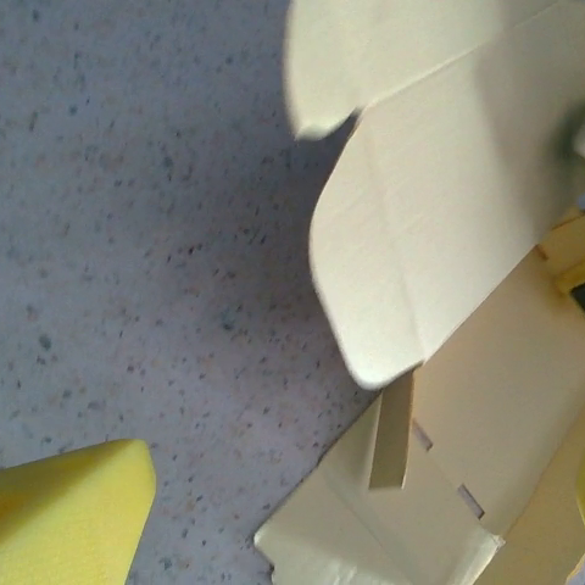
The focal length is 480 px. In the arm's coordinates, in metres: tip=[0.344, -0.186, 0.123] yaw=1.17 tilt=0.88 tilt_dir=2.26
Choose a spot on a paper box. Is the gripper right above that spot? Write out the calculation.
Paper box: pixel (447, 486)
Going straight down, the gripper lands at: (228, 446)
Offset right in the image ≈ 0.109 m
Offset up in the image ≈ -0.020 m
Image right, in the arm's axes = (cos(yaw), sin(yaw)) = (cos(1.17), sin(1.17)) = (0.390, 0.921)
Image up, in the arm's axes = (-sin(yaw), cos(yaw)) = (-0.921, 0.390)
Move = offset right * image right + offset up * image up = 0.109 * (0.390, 0.921) + (-0.020) * (-0.921, 0.390) = (0.061, 0.093) m
Target = tip + move = (0.344, -0.186) + (0.061, 0.093) = (0.405, -0.093) m
Distance to move = sqrt(0.061^2 + 0.093^2) = 0.111 m
Lined up (within 0.02 m)? 0.111 >= 0.02, so no
